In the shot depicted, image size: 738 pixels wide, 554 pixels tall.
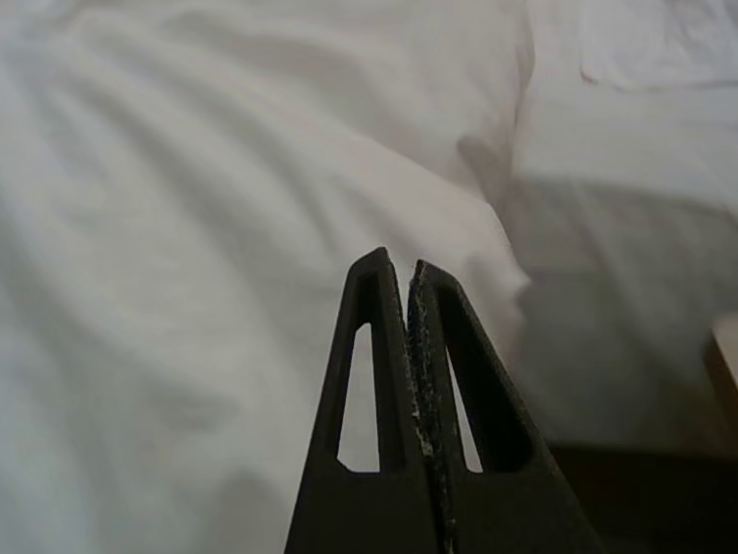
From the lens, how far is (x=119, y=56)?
1.034 feet

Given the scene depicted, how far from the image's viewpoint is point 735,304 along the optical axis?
0.397 m

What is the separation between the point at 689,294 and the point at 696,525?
435 mm

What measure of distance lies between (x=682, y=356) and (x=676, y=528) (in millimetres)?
392

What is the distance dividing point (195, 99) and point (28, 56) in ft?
0.289

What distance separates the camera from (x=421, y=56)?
330mm

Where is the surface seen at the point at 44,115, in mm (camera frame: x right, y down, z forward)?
(-155, -77, 305)

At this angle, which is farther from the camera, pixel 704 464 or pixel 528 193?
pixel 704 464

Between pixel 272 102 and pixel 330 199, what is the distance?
0.064 meters

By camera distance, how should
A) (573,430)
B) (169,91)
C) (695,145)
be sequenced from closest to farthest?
(169,91), (695,145), (573,430)

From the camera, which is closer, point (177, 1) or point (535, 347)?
point (177, 1)

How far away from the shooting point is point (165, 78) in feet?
1.020

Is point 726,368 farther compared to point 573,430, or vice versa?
point 573,430

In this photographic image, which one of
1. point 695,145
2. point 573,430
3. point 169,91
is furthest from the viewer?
point 573,430

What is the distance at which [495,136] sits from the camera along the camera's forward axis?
327 millimetres

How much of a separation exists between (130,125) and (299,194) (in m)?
0.088

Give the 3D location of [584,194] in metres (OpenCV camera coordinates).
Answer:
(0.126, -0.048, 0.376)

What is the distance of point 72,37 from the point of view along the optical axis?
0.318 metres

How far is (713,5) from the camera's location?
0.427 meters

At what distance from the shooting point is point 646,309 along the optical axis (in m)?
0.406

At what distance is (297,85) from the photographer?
1.047 ft

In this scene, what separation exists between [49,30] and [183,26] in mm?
67

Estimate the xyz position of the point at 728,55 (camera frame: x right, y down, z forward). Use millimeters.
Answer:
(228, -140, 412)
